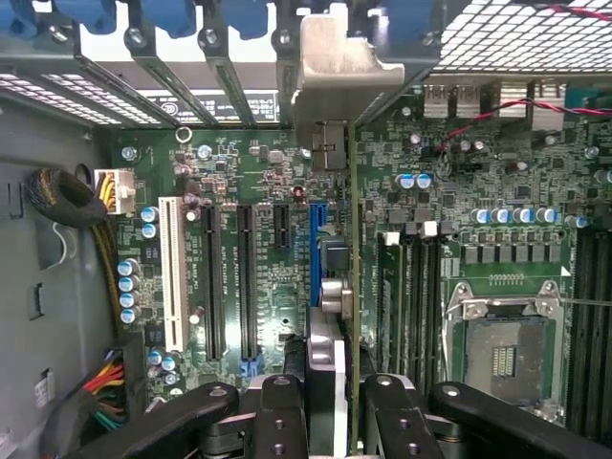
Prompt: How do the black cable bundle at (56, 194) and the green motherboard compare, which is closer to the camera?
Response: Measured from the camera, the closer of the black cable bundle at (56, 194) and the green motherboard is the black cable bundle.

